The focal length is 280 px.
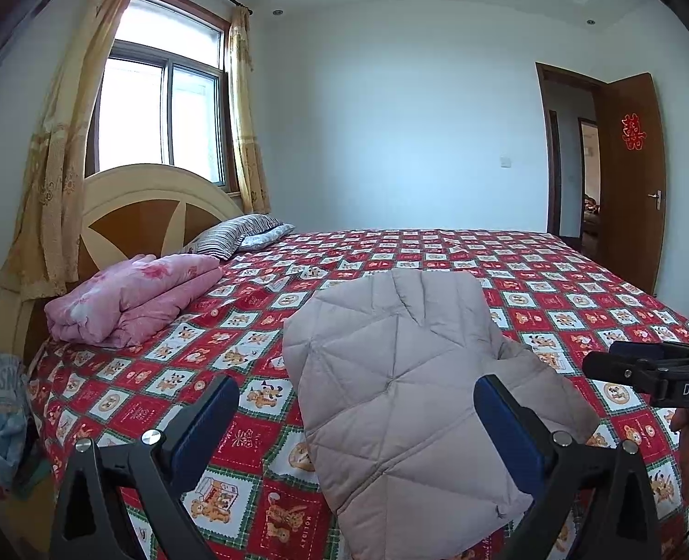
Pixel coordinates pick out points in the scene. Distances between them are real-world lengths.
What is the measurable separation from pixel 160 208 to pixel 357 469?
1451mm

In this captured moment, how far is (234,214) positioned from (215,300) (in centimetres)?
119.9

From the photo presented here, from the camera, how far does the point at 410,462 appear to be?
0.171 meters

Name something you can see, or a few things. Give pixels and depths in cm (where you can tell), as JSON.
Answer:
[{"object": "folded pink quilt", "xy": [131, 300], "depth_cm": 56.5}, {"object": "wooden headboard", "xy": [136, 208], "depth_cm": 102.2}, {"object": "red cartoon-check cover", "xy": [560, 300], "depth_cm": 56.8}, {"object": "brown door", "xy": [629, 185]}]

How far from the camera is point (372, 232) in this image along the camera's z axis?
154.8 cm

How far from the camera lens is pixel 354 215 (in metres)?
2.475

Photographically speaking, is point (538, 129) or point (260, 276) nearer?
point (260, 276)

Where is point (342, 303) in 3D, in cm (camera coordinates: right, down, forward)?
(-0.2, 3.0, 35.1)

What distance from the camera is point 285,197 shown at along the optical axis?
254.9 centimetres

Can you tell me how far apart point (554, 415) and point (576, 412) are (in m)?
0.036

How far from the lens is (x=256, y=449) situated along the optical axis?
0.285 metres

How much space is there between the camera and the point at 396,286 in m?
0.352

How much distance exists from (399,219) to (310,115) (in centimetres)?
124.2

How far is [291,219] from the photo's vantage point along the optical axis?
260.9cm

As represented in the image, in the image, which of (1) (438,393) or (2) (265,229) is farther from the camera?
(2) (265,229)

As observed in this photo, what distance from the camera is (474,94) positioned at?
1.871 m

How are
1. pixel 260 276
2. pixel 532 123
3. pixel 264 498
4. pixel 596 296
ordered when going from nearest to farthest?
pixel 264 498 < pixel 596 296 < pixel 260 276 < pixel 532 123

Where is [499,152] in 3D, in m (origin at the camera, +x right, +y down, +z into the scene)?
(1.317, -1.116, 2.001)
